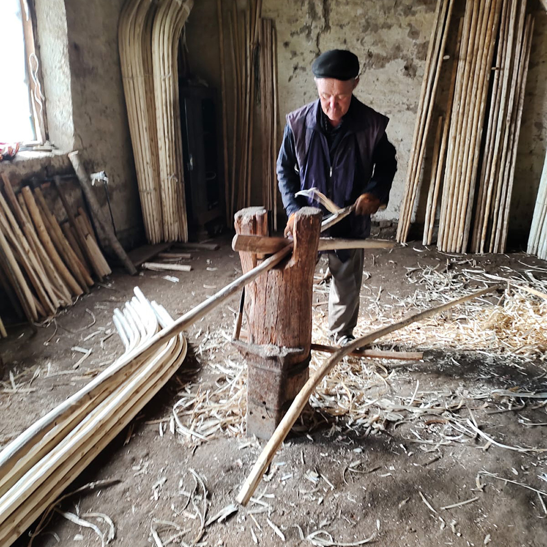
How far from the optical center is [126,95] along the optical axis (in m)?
4.91

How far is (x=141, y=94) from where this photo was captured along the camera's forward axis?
4.89 m

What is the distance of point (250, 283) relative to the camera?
200cm

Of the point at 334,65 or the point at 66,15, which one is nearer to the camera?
the point at 334,65

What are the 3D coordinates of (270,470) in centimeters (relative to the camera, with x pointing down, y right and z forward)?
(90, -1, 206)

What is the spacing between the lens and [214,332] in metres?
3.42

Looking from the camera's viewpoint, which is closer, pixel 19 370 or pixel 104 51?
pixel 19 370

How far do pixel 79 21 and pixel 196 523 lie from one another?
14.4 feet

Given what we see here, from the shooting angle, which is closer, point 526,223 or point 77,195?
point 77,195

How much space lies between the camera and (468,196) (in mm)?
4992

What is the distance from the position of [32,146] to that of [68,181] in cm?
51

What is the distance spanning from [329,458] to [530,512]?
2.76 ft

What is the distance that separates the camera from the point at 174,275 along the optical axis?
4.62 metres

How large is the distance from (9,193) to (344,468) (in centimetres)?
329

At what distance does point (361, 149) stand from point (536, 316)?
6.62 ft

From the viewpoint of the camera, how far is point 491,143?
4.85m

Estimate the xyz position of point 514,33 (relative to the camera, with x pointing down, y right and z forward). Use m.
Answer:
(-2.43, 2.44, 4.58)

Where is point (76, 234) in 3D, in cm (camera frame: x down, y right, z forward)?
(-38, -188, 431)

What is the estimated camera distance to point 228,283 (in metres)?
4.43

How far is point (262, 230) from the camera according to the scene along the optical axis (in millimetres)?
1880

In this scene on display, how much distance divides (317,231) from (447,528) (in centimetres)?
128

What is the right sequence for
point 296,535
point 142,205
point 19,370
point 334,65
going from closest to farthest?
point 296,535 < point 334,65 < point 19,370 < point 142,205

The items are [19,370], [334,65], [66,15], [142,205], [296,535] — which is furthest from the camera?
[142,205]
